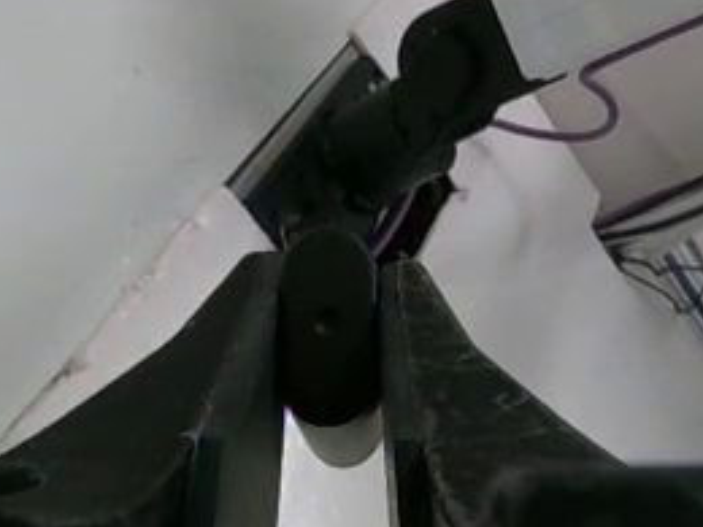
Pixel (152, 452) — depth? Its depth is about 83 mm.
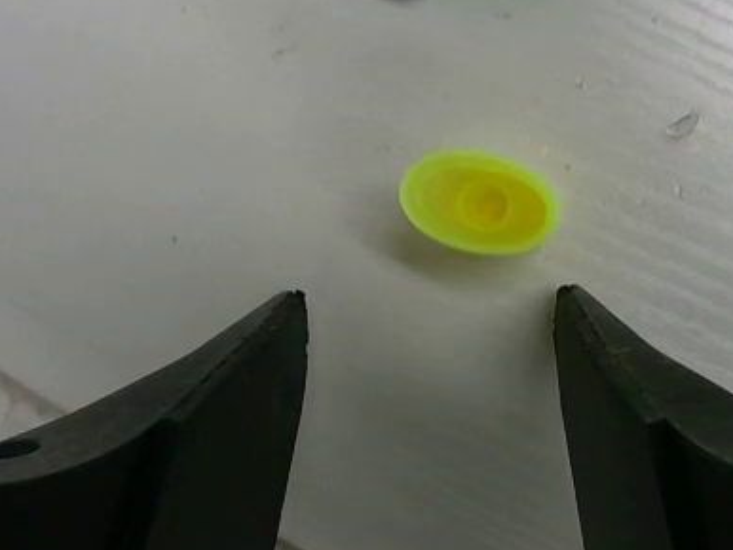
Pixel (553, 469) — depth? Its depth is about 152 mm.
